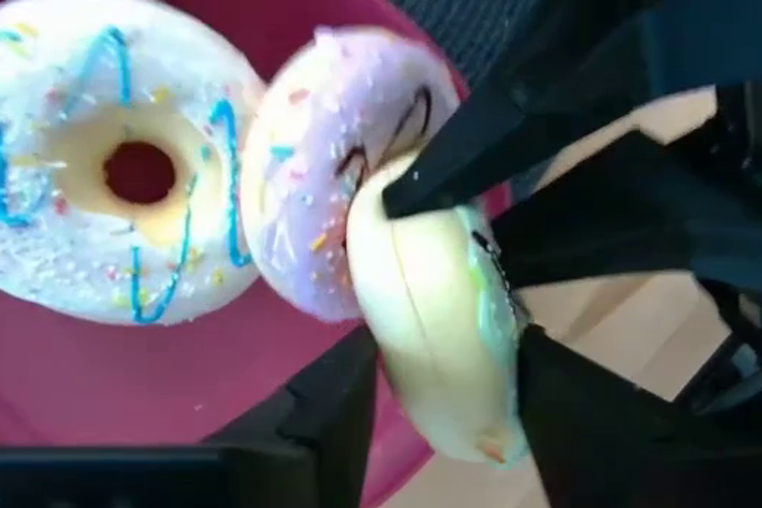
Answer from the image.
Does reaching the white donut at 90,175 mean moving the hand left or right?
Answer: Left
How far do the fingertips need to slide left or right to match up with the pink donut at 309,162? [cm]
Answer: Left 3 cm
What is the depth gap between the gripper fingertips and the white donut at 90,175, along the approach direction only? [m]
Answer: 0.02 m
